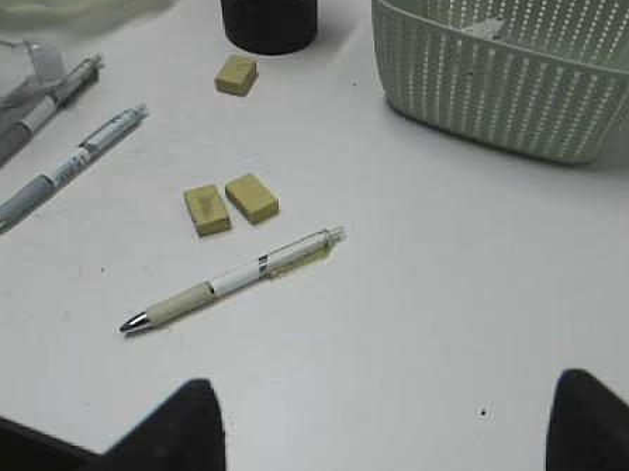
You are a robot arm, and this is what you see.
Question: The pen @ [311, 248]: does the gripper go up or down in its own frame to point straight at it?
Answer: down

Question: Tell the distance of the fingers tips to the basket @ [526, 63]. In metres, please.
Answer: roughly 0.368 metres

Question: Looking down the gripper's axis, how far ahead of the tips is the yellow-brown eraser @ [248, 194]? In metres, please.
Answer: roughly 0.338 metres

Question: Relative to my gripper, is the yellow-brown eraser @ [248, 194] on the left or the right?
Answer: left

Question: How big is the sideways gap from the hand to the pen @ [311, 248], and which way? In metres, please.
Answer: 0.044 metres left

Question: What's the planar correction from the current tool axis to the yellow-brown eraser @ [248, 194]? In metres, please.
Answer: 0.087 metres left; 0.060 metres down

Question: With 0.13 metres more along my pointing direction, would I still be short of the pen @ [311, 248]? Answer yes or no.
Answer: yes

